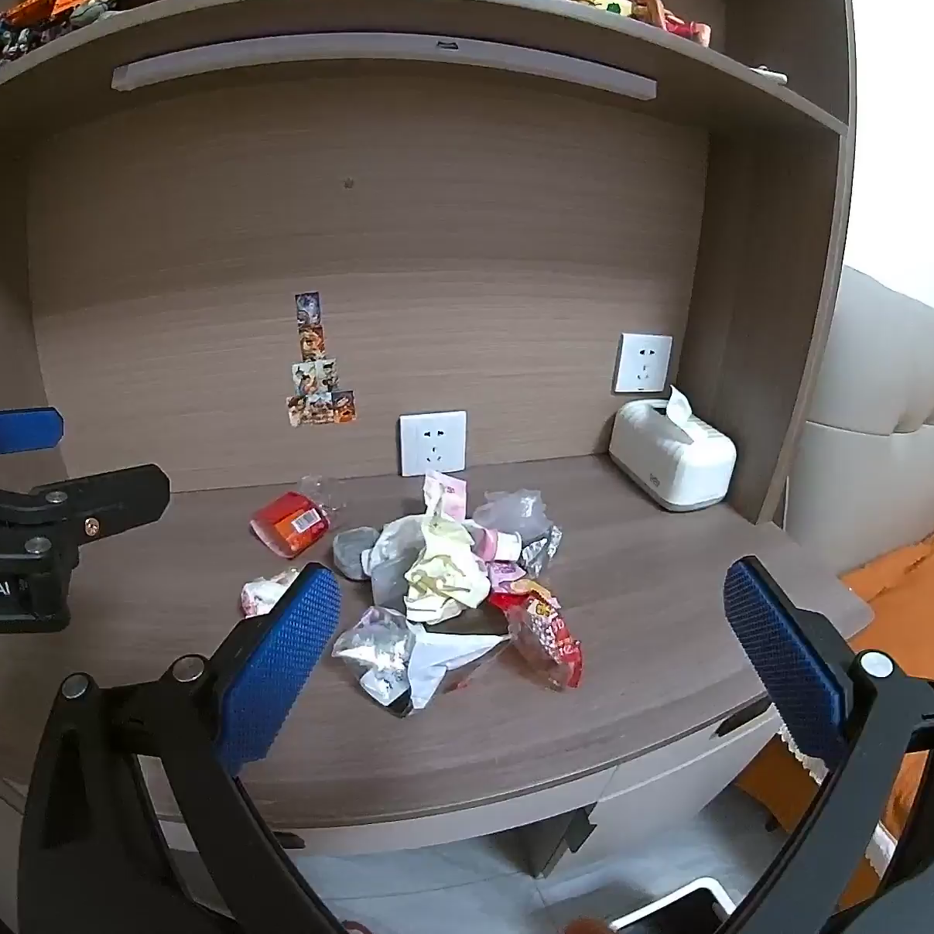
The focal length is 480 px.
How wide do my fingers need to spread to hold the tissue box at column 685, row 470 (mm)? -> 115 mm.
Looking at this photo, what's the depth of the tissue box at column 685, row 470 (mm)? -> 551 mm.
